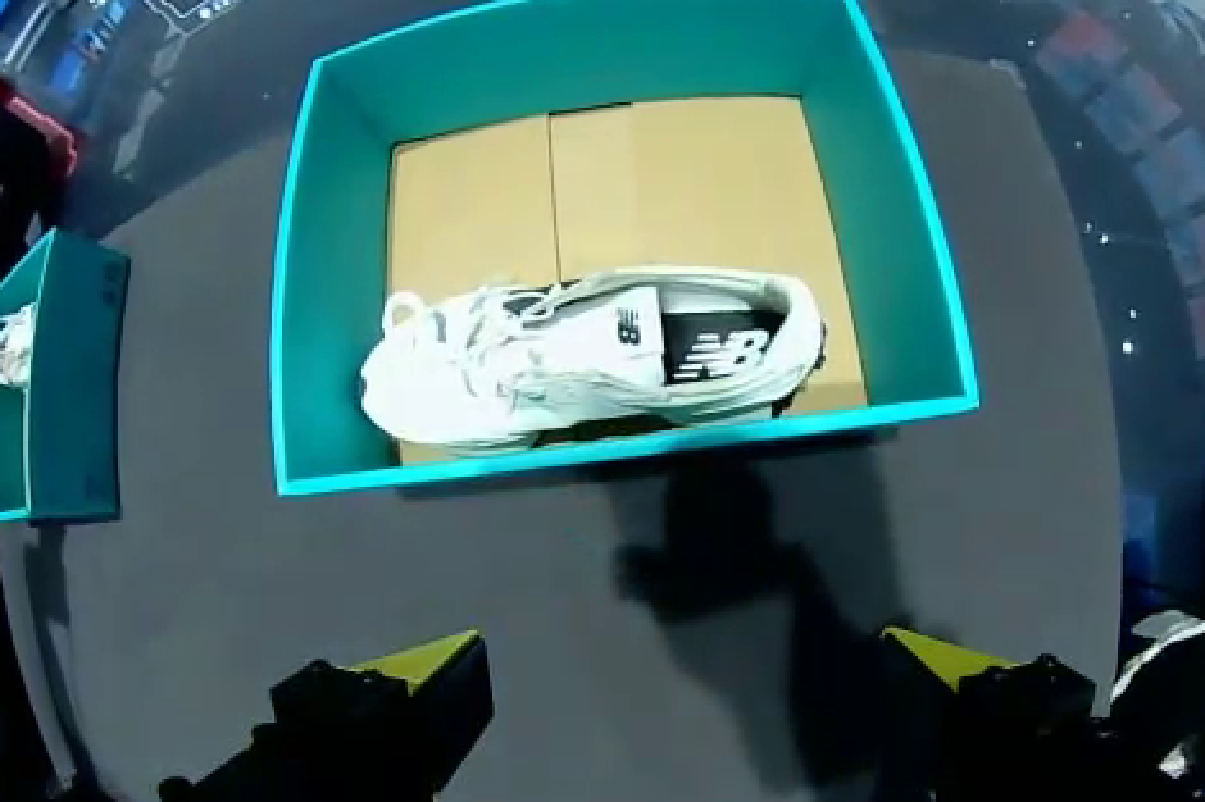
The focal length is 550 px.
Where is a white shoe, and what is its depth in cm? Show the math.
Position in the image: (583, 360)
Edge pixels: (584, 278), (599, 420)
Apparent span = √((599 - 584)² + (420 - 278)²) = 143 px
True span ≈ 7.7 cm
Depth = focal length × true span / apparent span = 550 × 7.7 / 143 = 29.6 cm
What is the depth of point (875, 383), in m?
0.36
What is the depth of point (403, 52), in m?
0.26
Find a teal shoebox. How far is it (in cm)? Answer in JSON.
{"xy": [621, 1], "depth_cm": 26.3}
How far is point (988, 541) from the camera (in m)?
0.39
